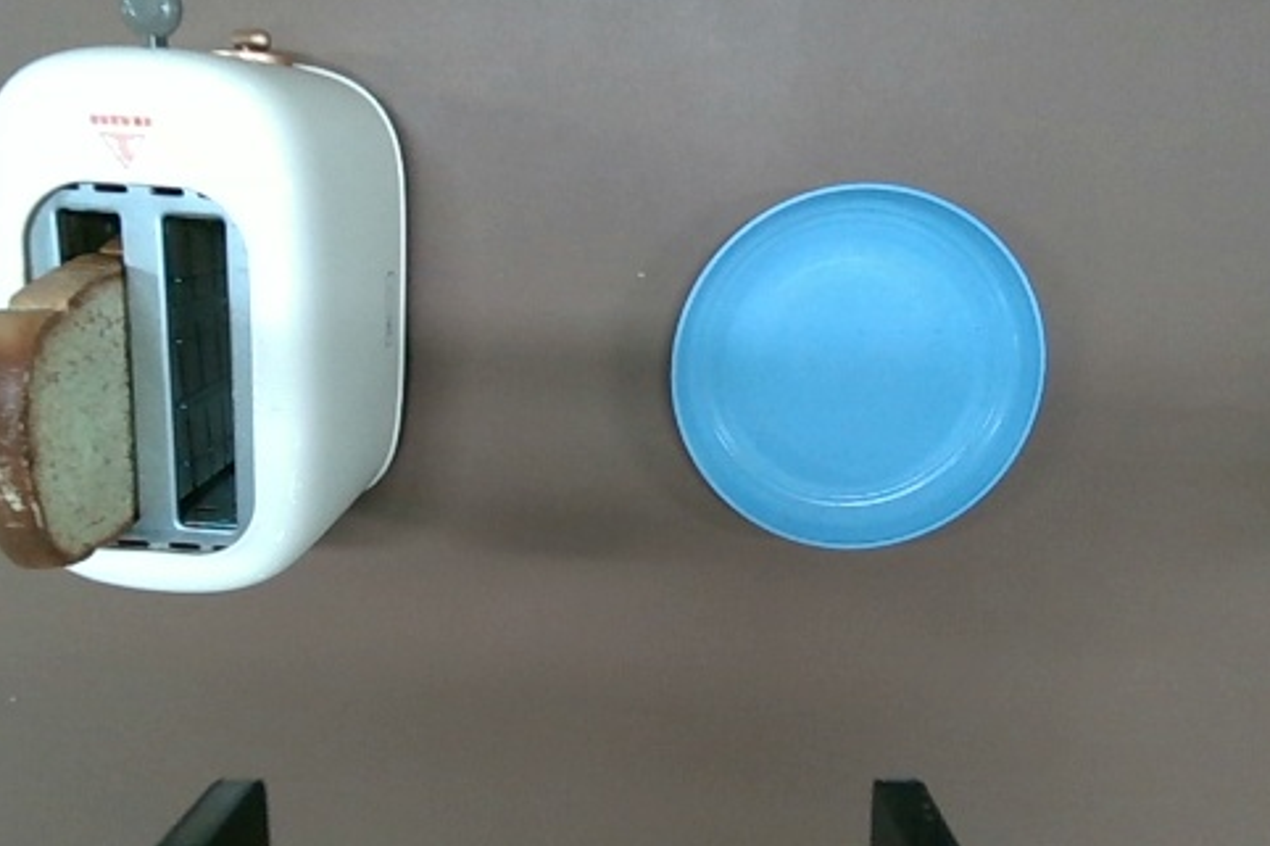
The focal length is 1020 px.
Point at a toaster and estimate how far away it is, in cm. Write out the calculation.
Pixel: (241, 167)
Opposite edges: (194, 51), (194, 591)
Apparent size = 591 - 51 = 540 px
True size ≈ 21.8 cm
Distance = focal length · true size / apparent size = 1020 · 21.8 / 540 = 41.2 cm
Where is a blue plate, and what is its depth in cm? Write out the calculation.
Pixel: (860, 336)
Opposite edges: (673, 366), (1044, 366)
Apparent size = 1044 - 673 = 371 px
True size ≈ 19.8 cm
Distance = focal length · true size / apparent size = 1020 · 19.8 / 371 = 54.4 cm
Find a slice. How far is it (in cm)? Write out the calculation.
Pixel: (54, 365)
Opposite edges: (42, 278), (58, 565)
Apparent size = √((58 - 42)² + (565 - 278)²) = 287 px
True size ≈ 10.4 cm
Distance = focal length · true size / apparent size = 1020 · 10.4 / 287 = 37.0 cm
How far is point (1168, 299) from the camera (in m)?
0.552
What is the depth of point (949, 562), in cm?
59.4
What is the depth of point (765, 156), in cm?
53.9
